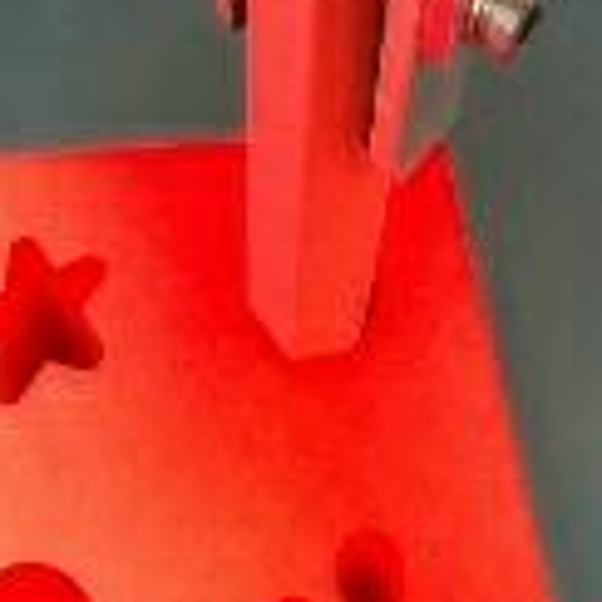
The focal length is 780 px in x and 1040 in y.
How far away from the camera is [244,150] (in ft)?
0.753

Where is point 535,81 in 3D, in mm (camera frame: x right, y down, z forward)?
(97, -68, 317)

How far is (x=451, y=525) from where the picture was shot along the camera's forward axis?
184 millimetres

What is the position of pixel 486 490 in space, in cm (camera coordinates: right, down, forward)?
(4.4, 3.3, 18.7)

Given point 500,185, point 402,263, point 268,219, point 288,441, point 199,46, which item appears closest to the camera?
point 268,219

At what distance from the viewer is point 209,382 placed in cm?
19.6

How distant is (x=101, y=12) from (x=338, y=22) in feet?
0.737

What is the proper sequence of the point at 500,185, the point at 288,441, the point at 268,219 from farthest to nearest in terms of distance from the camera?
the point at 500,185 → the point at 288,441 → the point at 268,219

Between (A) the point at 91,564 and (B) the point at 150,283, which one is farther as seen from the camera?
(B) the point at 150,283

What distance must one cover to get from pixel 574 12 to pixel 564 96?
0.041m

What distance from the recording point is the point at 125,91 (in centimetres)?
30.4

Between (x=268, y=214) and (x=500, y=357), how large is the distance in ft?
0.403

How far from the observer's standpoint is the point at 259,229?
17.4 centimetres

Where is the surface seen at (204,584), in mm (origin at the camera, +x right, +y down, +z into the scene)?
(-21, 47, 175)

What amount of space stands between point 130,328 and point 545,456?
0.133 m

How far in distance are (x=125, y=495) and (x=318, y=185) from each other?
7.4cm

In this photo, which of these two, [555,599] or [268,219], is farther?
[555,599]

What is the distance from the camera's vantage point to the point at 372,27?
0.129 meters

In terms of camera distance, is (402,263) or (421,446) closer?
(421,446)

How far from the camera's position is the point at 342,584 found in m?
0.187

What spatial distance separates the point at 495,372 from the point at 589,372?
0.253 ft

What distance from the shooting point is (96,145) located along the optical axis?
0.292 metres

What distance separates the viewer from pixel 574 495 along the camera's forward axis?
0.243 meters
